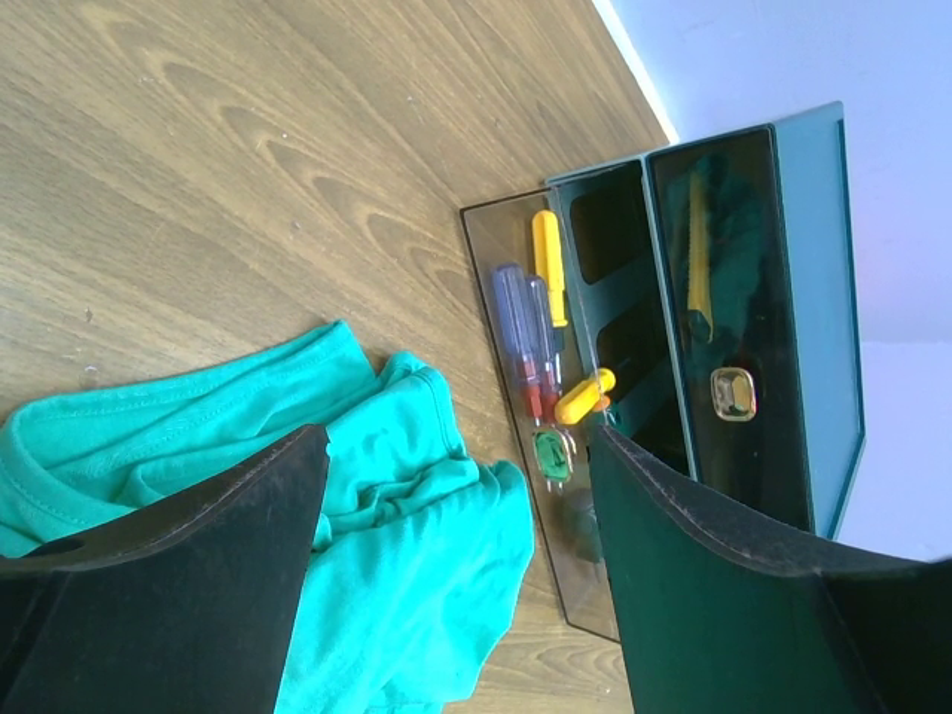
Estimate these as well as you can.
With respect to the gripper, is the green cloth at [421, 557] located on the left or on the right? Left
camera to the green cloth at [421, 557] distance pls
Measure in inches. A rough figure will do. 10 inches
